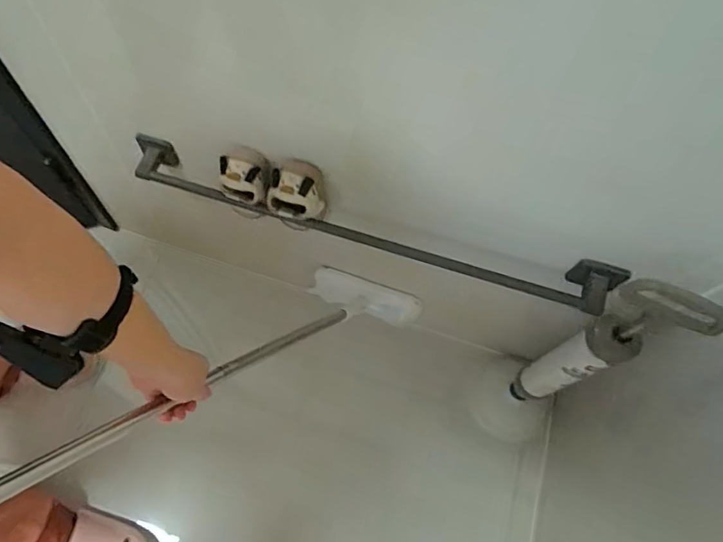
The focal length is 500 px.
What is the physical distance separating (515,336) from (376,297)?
0.247 metres

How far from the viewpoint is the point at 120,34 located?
0.549 meters

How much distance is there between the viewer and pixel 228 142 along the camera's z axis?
26.71 inches

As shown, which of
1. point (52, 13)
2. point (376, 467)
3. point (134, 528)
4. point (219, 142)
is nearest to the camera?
point (52, 13)

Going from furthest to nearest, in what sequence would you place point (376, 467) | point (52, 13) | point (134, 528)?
point (376, 467) → point (134, 528) → point (52, 13)

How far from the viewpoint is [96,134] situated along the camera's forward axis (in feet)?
2.372

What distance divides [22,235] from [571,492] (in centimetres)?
104.4

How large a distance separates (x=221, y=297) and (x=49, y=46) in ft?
2.142

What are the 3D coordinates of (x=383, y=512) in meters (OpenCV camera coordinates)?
(0.040, 0.491, 1.056)

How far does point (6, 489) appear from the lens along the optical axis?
0.389 m

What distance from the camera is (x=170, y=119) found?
0.653 meters

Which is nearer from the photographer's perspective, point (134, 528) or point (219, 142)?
point (219, 142)

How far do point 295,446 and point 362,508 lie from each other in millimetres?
185

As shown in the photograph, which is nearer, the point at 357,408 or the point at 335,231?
the point at 335,231

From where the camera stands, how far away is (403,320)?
100.4cm

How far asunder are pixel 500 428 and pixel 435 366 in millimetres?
175

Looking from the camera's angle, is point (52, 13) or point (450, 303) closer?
point (52, 13)

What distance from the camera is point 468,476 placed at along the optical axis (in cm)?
107.4

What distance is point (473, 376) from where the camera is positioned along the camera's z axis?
1.131 m

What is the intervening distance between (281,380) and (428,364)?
333 millimetres

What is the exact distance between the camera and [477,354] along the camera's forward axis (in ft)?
3.739

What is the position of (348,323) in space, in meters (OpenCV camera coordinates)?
(-0.034, 0.123, 1.192)

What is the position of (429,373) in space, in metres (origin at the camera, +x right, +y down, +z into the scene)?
(0.145, 0.227, 1.158)
